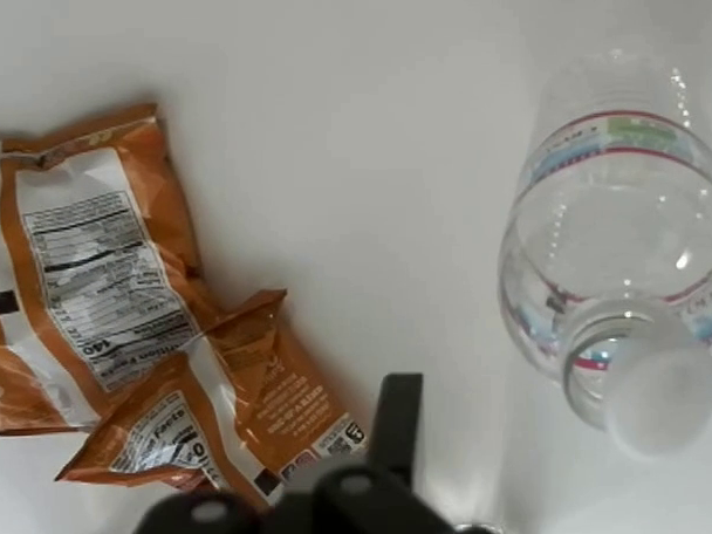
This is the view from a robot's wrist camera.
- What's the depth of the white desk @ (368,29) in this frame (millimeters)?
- approx. 346 mm
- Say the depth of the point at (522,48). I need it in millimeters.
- approx. 332 mm
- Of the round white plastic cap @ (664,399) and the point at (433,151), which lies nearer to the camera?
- the round white plastic cap @ (664,399)
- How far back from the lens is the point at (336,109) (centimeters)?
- approx. 36.3 cm
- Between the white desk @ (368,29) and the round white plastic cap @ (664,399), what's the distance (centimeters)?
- approx. 22.8 cm
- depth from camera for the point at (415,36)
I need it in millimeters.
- approx. 342 mm
